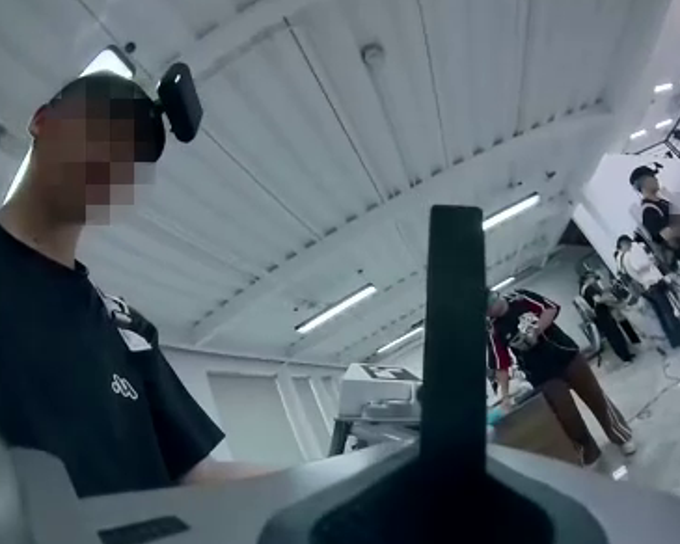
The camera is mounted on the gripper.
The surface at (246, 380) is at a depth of 4.02 m.
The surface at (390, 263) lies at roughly 3.79 m from the camera.
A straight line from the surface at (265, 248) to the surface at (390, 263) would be 1.70 m long.
